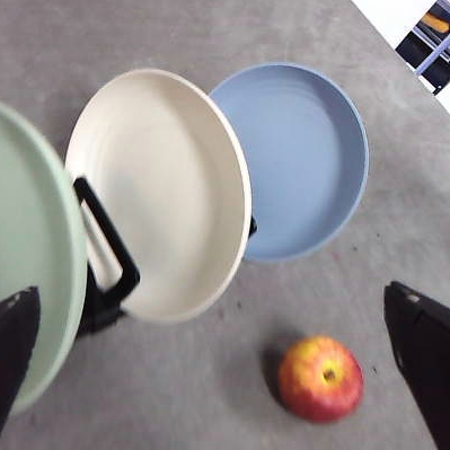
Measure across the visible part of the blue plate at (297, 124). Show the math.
Real size ≈ 18.7 cm
Edge pixels: (277, 64), (316, 247)
Size in the image = √((316 - 277)² + (247 - 64)²) = 187 px
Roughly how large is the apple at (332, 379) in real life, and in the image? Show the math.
Real size ≈ 7.5 cm
Edge pixels: (278, 379), (362, 379)
Size in the image = 362 - 278 = 84 px
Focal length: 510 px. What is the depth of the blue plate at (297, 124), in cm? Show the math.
Distance from the camera = focal length × real size / size in the image = 510 × 18.7 / 187 = 51.0 cm
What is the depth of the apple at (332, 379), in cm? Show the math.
Distance from the camera = focal length × real size / size in the image = 510 × 7.5 / 84 = 45.5 cm
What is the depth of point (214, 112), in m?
0.369
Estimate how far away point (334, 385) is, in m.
0.445
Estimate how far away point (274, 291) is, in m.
0.555
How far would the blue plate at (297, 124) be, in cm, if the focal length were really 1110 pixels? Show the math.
Distance from the camera = focal length × real size / size in the image = 1110 × 18.7 / 187 = 111.0 cm
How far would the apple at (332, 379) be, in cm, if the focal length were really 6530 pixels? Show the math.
Distance from the camera = focal length × real size / size in the image = 6530 × 7.5 / 84 = 583.0 cm
